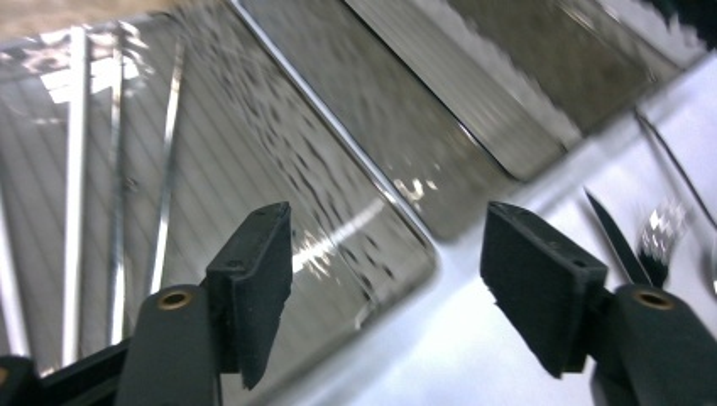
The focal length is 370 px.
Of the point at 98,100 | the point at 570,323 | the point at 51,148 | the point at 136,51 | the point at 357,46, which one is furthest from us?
the point at 357,46

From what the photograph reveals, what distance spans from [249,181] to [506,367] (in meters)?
0.175

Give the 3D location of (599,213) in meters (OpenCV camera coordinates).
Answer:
(0.169, 0.007, 0.255)

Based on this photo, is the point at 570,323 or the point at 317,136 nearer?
the point at 570,323

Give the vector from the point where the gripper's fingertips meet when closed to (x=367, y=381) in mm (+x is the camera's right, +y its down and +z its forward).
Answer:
(-5, 79, 64)

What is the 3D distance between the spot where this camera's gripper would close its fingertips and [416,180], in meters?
0.132

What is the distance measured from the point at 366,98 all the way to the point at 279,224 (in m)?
0.196

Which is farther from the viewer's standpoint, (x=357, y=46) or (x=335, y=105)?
(x=357, y=46)

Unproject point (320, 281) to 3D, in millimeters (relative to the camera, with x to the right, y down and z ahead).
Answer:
(-20, 41, 194)

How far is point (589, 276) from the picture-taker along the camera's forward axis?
66 mm

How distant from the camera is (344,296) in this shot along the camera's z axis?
193mm

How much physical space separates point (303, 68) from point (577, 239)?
0.226m

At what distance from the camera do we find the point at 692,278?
254 mm

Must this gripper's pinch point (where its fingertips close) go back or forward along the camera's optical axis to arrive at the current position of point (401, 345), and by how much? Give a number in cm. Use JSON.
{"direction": "forward", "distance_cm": 7.6}

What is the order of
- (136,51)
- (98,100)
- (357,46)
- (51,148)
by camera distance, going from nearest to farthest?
(51,148) < (98,100) < (136,51) < (357,46)

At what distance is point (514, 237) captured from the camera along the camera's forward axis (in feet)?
0.279

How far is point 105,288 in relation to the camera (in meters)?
0.169

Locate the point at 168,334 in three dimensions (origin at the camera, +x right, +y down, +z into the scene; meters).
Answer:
(-0.029, 0.020, 0.056)

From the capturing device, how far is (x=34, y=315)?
158 mm

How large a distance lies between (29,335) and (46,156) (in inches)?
3.69

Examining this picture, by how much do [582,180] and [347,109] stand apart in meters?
0.186

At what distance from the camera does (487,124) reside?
0.921ft

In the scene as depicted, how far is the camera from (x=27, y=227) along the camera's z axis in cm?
17.4

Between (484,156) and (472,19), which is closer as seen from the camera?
(484,156)

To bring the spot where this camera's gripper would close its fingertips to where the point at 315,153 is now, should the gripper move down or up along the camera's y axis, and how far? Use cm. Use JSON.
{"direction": "up", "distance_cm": 4.0}

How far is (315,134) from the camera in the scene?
0.794ft

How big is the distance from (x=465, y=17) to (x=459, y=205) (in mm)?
173
